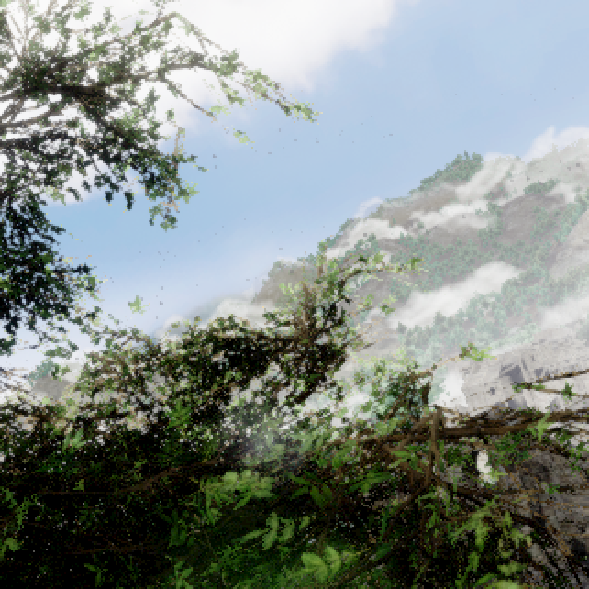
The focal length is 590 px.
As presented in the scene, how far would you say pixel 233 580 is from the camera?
3.15 m

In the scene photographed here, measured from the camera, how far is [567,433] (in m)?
1.91

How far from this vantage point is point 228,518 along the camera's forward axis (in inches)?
91.3

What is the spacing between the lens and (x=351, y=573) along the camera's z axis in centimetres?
107

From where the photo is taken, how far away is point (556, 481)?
3071cm

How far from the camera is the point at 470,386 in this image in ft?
265

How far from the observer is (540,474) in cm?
3113
